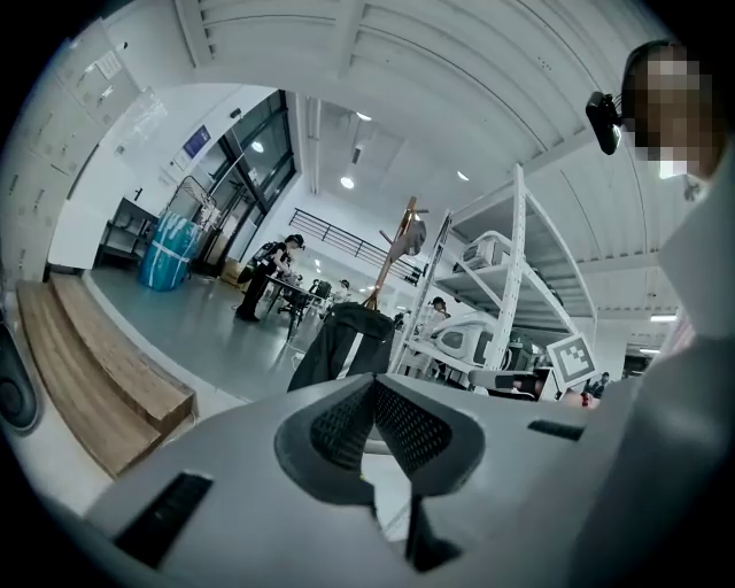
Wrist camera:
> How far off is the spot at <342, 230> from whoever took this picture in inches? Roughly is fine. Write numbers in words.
two hundred thirty-six inches
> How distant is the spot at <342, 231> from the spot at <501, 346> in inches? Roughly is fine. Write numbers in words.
two hundred forty-two inches
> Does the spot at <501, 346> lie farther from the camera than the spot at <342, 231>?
no
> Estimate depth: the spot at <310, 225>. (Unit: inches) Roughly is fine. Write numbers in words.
two hundred twenty-four inches
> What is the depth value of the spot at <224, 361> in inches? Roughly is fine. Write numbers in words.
forty-two inches
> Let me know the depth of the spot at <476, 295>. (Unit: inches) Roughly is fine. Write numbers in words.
forty inches
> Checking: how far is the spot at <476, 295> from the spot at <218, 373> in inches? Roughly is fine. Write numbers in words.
seventy-one inches
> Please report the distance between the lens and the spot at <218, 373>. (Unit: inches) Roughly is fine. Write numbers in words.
thirty-five inches
